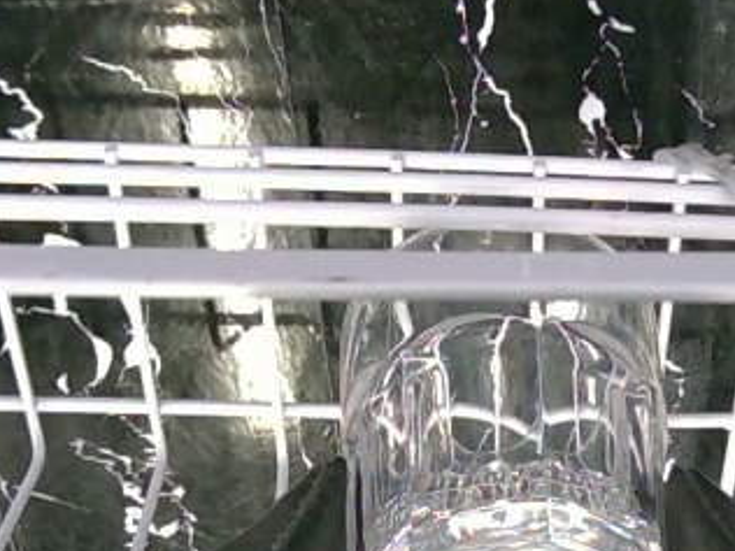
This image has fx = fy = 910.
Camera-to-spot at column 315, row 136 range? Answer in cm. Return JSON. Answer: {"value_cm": 21.7}
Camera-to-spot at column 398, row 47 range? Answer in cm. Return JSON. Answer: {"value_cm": 20.6}
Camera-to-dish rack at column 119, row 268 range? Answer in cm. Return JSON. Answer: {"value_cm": 10.8}
